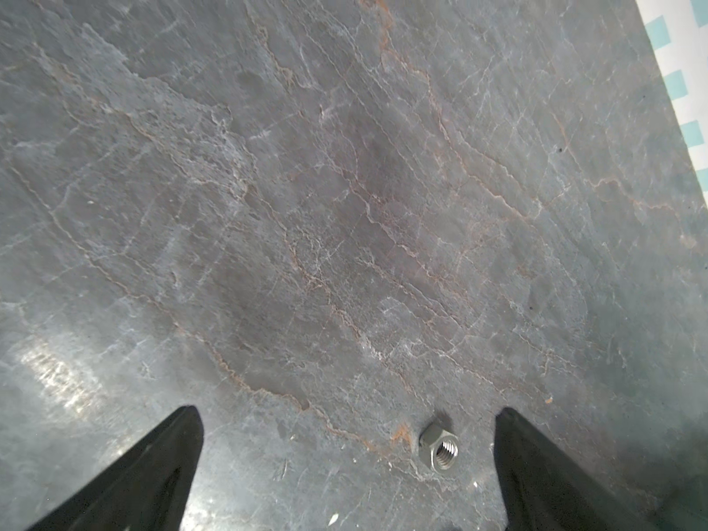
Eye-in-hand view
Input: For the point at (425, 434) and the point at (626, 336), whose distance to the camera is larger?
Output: The point at (626, 336) is more distant.
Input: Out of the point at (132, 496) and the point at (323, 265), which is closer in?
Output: The point at (132, 496), I think.
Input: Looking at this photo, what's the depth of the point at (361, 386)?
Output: Roughly 18.2cm.
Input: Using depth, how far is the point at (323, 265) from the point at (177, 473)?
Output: I'd say 10.9cm.
